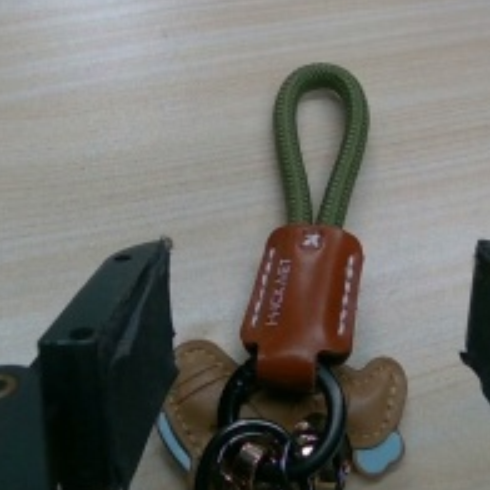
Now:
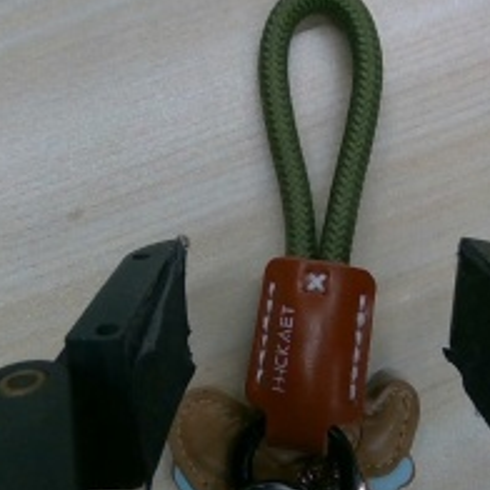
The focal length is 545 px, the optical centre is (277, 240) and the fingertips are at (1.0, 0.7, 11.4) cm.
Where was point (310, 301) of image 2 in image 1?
[305, 253]
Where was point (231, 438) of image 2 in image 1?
[220, 387]
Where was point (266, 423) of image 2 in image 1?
[257, 357]
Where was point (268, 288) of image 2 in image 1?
[268, 254]
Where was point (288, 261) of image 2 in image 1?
[289, 227]
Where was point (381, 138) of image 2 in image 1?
[369, 168]
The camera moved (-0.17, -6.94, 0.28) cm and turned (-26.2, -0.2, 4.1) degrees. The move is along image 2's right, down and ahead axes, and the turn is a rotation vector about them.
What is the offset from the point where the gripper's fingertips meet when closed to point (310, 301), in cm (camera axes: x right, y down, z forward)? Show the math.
Match in image 1: (305, 253)
Lens distortion: small
Corrected for the turn = (305, 253) rotated by (26.2, 0.2, -4.1) degrees = (301, -14)
Parallax in y = -14 − 301 = -315 px
Pixels from centre = -14 − 240 = -254 px
Depth = (focal length × move down − pixels from centre × move ahead) / parallax = (545 × (-6.94) − (-254) × 0.28) / (-315) = (-3782.3 − (-71.12)) / (-315) = -3711.18 / (-315) = 11.8 cm
Right of the camera = (x − centre x) × depth / focal length = (310 − 277) × 11.8 / 545 = 0.7 cm
Down from the camera = (y − centre y) × depth / focal length = (301 − 240) × 11.8 / 545 = 1.3 cm
Offset = (right, down, depth) − fingertips = (0.7, 1.3, 11.8) − (1.0, 0.7, 11.4) = (-0.3, 0.6, 0.4) cm
If I closed now, would that point be between the fingertips? yes
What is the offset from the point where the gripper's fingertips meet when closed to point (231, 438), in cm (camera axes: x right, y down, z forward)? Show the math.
Match in image 1: (220, 387)
Lens distortion: small
Corrected for the turn = (220, 387) rotated by (26.2, 0.2, -4.1) degrees = (224, 137)
Parallax in y = 137 − 438 = -301 px
Pixels from centre = 137 − 240 = -103 px
Depth = (focal length × move down − pixels from centre × move ahead) / parallax = (545 × (-6.94) − (-103) × 0.28) / (-301) = (-3782.3 − (-28.84)) / (-301) = -3753.46 / (-301) = 12.5 cm
Right of the camera = (x − centre x) × depth / focal length = (231 − 277) × 12.5 / 545 = -1.1 cm
Down from the camera = (y − centre y) × depth / focal length = (438 − 240) × 12.5 / 545 = 4.5 cm
Offset = (right, down, depth) − fingertips = (-1.1, 4.5, 12.5) − (1.0, 0.7, 11.4) = (-2.1, 3.8, 1.1) cm
If I closed now, would that point be between the fingertips? no
